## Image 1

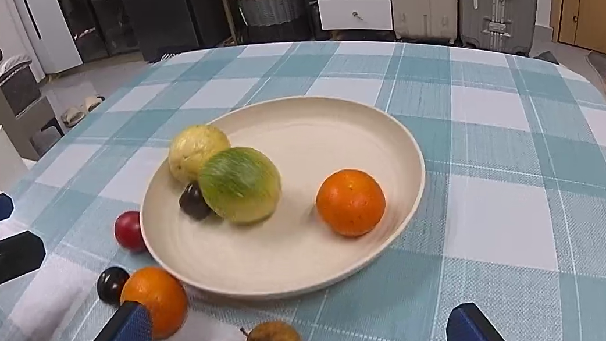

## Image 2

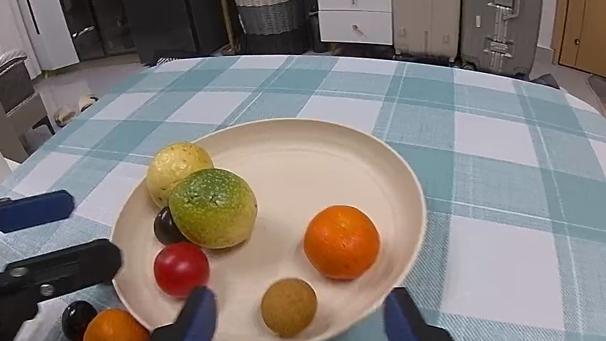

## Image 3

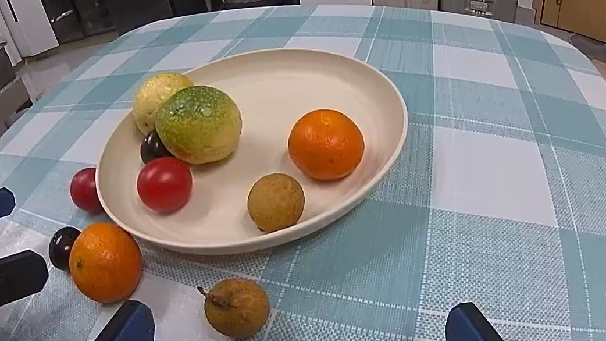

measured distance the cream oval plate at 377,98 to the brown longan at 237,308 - 0.166 metres
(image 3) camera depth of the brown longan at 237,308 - 0.133 metres
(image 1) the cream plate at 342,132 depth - 0.288 metres
